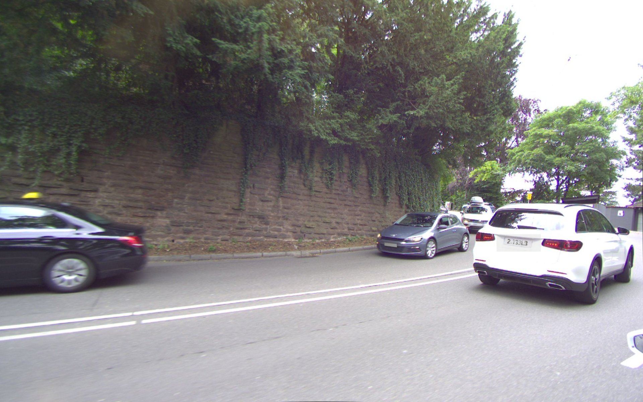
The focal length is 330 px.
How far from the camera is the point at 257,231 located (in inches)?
412

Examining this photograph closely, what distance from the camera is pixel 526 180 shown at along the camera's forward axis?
174 feet

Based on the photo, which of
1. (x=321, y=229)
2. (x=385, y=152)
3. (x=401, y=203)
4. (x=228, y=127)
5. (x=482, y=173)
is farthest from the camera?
(x=482, y=173)

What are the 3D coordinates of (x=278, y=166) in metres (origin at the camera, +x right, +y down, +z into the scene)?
(-1.52, -1.19, 10.98)

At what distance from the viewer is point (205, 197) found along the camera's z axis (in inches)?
385

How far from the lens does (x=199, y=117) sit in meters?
9.51

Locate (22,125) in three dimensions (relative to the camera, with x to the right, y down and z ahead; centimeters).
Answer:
(-720, -178, 789)

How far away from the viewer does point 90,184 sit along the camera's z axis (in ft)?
27.9

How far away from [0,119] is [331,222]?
9383 millimetres

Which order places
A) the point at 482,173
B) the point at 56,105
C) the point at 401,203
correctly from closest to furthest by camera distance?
the point at 56,105, the point at 401,203, the point at 482,173

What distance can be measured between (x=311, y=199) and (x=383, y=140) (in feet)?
12.2

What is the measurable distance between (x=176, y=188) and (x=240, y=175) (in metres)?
1.87

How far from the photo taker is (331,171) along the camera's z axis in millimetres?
12100

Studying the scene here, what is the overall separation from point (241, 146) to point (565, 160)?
3503cm

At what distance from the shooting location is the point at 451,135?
1459 centimetres

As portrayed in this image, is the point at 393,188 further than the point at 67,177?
Yes

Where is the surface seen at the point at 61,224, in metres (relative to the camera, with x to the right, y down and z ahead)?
(-5.31, 0.40, 6.68)

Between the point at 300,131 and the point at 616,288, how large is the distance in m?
9.14

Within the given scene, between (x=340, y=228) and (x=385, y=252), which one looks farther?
(x=340, y=228)

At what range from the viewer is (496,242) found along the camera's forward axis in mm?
5373

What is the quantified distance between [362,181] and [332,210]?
2085 mm

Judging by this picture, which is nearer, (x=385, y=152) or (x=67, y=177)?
(x=67, y=177)

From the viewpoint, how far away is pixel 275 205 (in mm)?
10858
